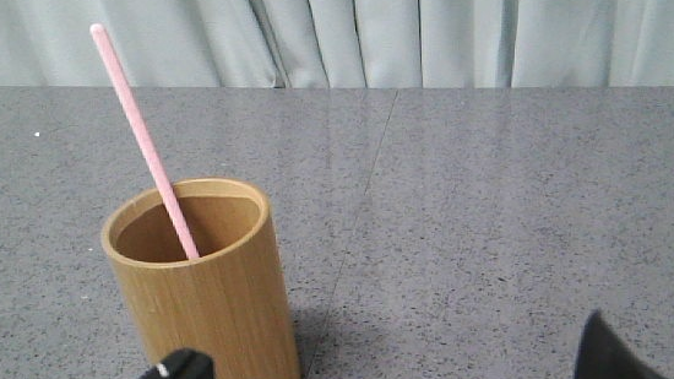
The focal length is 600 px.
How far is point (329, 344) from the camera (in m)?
0.405
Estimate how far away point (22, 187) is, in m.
0.610
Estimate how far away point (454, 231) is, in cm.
50.1
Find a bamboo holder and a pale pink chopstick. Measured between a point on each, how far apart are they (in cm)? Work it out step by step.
Bamboo holder: at (211, 304), depth ~ 28.9 cm
Pale pink chopstick: at (147, 145), depth ~ 32.1 cm
Gap in the image plane ~ 9.1 cm
Depth gap = 32.1 - 28.9 = 3.2 cm
Total distance = sqrt(gap in the image plane**2 + depth gap**2) = sqrt(9.1**2 + 3.2**2) = 9.6 cm
